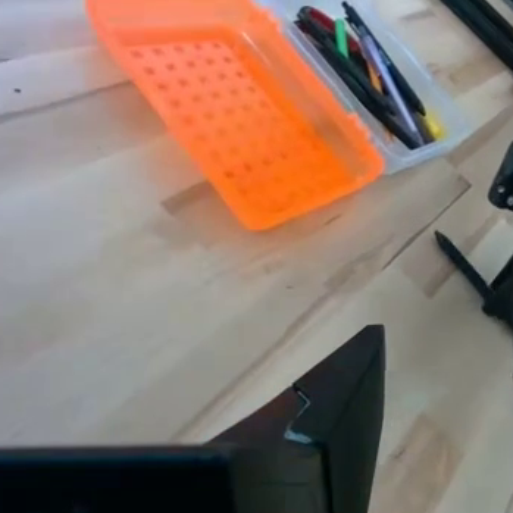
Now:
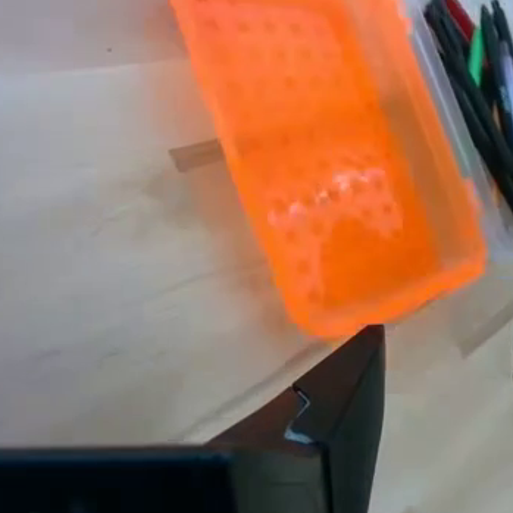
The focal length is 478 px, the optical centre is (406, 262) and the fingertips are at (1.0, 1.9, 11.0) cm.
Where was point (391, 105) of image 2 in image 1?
[281, 82]
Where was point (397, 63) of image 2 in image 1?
[278, 53]
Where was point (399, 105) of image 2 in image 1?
[287, 80]
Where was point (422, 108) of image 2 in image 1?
[305, 77]
